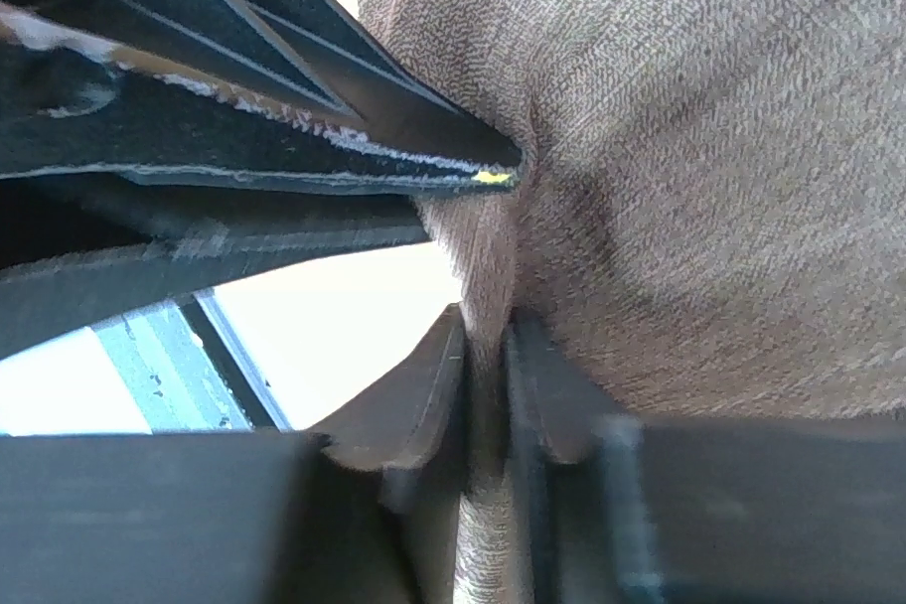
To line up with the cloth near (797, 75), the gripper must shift right.
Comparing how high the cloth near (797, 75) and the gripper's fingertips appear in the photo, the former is higher.
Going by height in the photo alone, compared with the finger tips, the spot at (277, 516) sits lower.
